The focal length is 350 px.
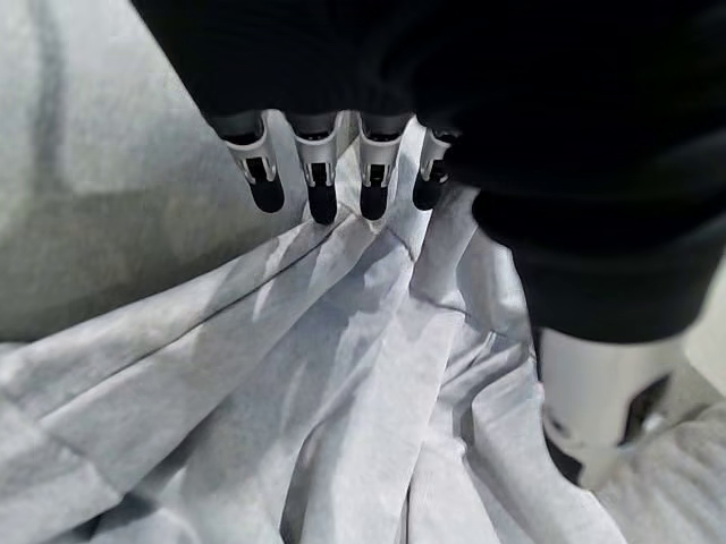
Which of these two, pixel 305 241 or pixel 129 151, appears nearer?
pixel 129 151

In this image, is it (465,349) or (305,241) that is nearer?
(305,241)

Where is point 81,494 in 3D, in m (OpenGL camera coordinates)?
(-0.110, -0.077, -0.135)

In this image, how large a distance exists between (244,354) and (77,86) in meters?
0.116

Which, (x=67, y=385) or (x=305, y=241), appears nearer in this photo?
(x=67, y=385)

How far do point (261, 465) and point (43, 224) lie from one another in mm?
148

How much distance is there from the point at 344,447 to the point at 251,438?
74 mm

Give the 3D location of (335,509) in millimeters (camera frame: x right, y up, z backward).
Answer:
(-21, -132, -216)

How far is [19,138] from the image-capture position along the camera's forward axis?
11.1 cm

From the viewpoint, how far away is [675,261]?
0.051 meters

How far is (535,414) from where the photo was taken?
0.312m

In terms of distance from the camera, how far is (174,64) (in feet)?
0.223

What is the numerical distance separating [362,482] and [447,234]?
188mm

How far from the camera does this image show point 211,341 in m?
0.155

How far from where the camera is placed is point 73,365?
0.127m

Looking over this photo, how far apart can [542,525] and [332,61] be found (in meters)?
0.313

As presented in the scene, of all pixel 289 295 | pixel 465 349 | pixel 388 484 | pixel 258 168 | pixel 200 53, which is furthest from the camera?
pixel 465 349

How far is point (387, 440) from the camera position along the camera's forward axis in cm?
27.2

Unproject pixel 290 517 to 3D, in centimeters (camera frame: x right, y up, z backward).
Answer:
(-4.3, -12.3, -19.5)

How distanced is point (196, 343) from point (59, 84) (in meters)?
0.101

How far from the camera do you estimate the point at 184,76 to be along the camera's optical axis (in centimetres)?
7.1

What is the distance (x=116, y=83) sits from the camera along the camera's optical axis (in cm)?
12.8

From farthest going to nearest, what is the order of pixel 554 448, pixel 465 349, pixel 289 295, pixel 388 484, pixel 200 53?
pixel 465 349 → pixel 388 484 → pixel 289 295 → pixel 554 448 → pixel 200 53
